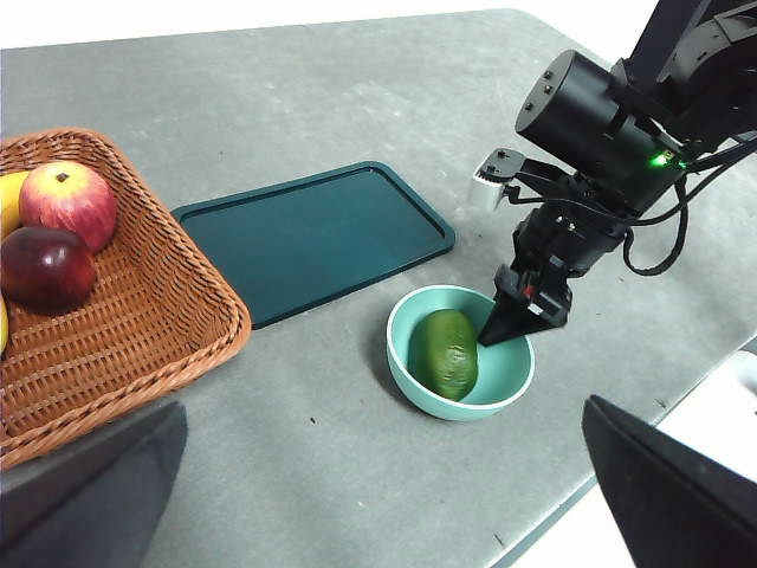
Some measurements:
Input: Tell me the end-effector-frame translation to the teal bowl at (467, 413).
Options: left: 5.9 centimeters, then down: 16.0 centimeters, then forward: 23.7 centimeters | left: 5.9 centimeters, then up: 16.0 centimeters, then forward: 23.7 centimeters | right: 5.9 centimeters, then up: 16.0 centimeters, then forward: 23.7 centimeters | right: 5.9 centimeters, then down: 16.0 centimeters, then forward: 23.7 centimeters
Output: right: 5.9 centimeters, then down: 16.0 centimeters, then forward: 23.7 centimeters
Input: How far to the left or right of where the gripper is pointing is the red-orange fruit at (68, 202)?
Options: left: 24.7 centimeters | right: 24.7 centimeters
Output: left: 24.7 centimeters
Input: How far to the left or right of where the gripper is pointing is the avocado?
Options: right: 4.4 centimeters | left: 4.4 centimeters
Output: right: 4.4 centimeters
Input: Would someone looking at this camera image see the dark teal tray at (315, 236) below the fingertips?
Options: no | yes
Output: no
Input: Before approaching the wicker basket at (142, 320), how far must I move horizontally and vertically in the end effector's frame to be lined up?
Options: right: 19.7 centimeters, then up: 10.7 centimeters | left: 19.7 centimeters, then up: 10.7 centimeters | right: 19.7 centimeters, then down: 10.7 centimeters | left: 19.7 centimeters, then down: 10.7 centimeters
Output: left: 19.7 centimeters, then down: 10.7 centimeters
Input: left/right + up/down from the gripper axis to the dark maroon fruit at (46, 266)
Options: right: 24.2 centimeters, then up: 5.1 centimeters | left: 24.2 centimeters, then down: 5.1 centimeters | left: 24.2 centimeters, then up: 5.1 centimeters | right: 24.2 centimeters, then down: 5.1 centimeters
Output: left: 24.2 centimeters, then down: 5.1 centimeters
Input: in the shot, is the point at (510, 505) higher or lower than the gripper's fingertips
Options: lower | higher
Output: lower
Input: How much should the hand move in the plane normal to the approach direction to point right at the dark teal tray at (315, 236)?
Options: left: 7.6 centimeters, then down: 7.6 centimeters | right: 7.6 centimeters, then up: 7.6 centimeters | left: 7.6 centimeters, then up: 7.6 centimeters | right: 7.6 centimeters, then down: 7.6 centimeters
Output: left: 7.6 centimeters, then down: 7.6 centimeters
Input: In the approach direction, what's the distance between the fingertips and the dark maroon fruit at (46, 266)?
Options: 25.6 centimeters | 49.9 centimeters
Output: 25.6 centimeters
